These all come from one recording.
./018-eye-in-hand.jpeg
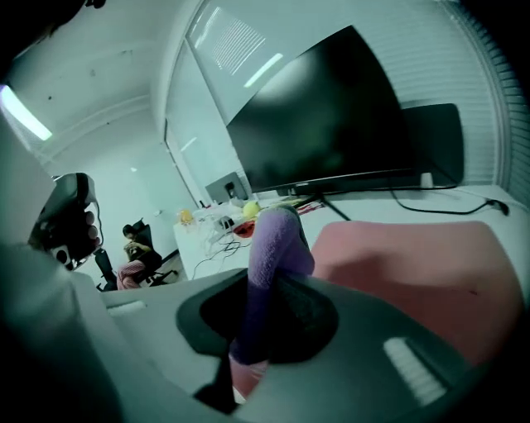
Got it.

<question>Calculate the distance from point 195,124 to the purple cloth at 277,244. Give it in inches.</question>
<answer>58.3</answer>
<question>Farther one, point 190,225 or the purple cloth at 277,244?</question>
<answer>point 190,225</answer>
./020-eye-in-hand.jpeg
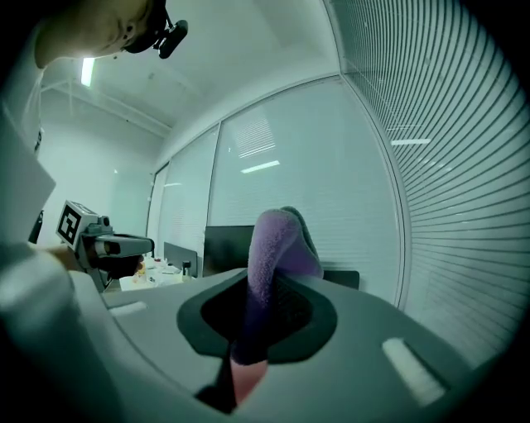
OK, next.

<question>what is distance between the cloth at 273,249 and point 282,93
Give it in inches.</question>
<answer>57.2</answer>
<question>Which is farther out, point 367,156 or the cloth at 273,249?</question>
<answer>point 367,156</answer>
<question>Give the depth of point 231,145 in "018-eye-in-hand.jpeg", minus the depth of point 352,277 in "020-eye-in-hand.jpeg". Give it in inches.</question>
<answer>15.4</answer>
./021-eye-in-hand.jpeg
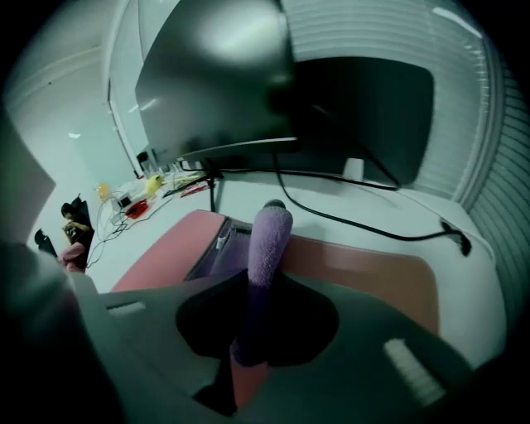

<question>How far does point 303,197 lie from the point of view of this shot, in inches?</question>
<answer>10.0</answer>
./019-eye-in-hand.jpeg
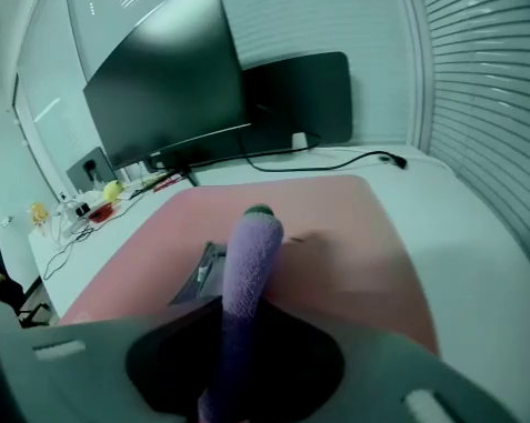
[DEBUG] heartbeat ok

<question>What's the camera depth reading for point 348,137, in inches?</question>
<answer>17.9</answer>
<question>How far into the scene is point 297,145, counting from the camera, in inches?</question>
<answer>19.7</answer>
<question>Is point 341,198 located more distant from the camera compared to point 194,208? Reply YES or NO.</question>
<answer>NO</answer>
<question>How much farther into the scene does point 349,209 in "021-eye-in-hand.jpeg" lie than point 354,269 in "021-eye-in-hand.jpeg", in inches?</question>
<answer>3.2</answer>
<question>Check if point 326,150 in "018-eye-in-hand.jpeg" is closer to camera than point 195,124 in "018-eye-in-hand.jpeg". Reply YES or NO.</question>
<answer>YES</answer>
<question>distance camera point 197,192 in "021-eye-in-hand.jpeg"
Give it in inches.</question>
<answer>14.7</answer>
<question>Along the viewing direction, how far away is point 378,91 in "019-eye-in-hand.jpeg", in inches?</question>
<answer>15.8</answer>
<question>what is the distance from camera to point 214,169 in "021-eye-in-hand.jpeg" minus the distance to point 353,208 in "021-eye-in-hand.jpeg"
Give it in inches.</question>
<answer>8.0</answer>
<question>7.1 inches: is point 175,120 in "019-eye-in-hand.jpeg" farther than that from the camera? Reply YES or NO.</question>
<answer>YES</answer>
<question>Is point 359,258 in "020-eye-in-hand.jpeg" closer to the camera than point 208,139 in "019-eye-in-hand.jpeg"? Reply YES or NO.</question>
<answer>NO</answer>
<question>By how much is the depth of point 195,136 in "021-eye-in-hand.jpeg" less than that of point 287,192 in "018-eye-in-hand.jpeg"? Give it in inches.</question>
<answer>18.6</answer>
